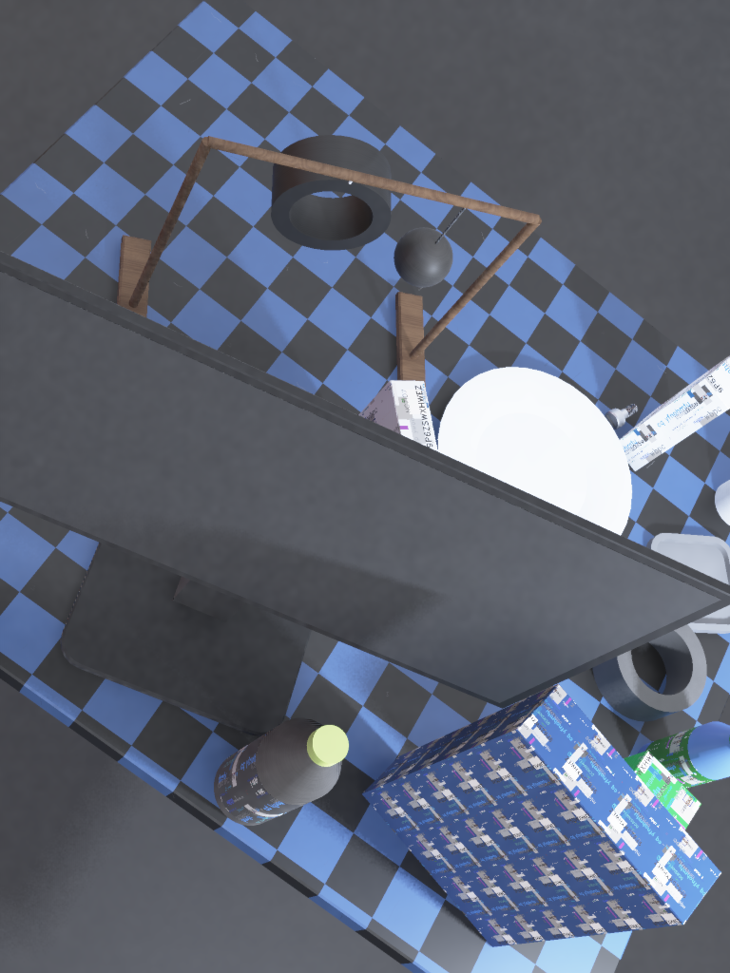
I wonder if the ball at (423, 257) is further away from the camera than the bottle at (280, 771).
yes
the camera and the spot at pixel (156, 858) more than 4 metres apart?
no
Estimate the camera's range to the bolt at (620, 415). Measure in metres.
approximately 1.47 metres
How far away from the viewer does the plate at (540, 442) sit, in metres?
approximately 1.43 metres
What is the distance between the spot at pixel (710, 353) and the plate at (540, 442), measured point to point, in metres?
approximately 1.45 metres
